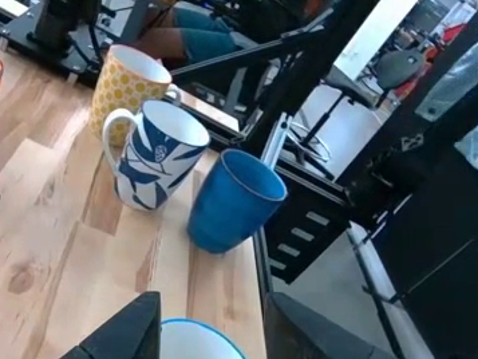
Sweeping across the image from its right edge, which of the dark mug seen at (244, 188) or the white patterned mug seen at (169, 137) would the gripper draw level with first?

the dark mug

After the wrist spins the camera half a turn around its viewing axis, where would the dark mug seen at (244, 188) be relative to the white patterned mug seen at (169, 137): left or right?

left

